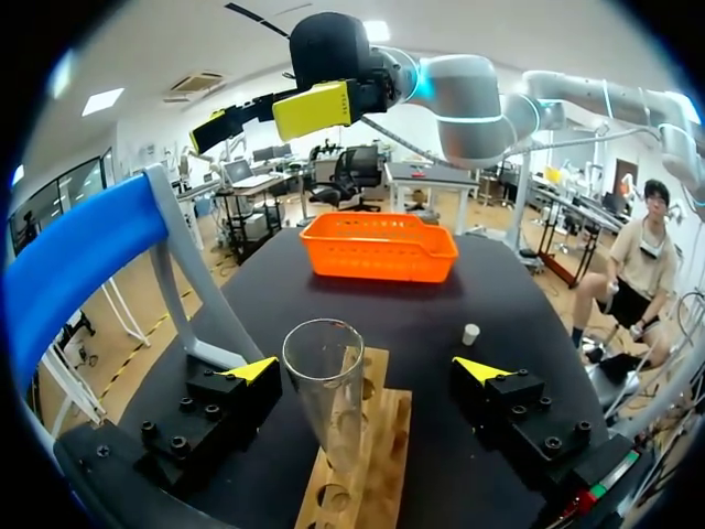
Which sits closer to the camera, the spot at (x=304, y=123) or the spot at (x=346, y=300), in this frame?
The spot at (x=304, y=123)

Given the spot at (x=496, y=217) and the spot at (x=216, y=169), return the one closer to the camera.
The spot at (x=216, y=169)

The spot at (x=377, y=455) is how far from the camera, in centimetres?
Approximately 16.4 cm

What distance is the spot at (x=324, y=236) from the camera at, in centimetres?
Approximately 53.7 cm

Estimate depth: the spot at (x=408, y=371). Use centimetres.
Approximately 27.6 cm

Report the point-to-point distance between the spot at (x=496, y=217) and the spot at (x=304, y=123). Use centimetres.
Approximately 393.3 cm

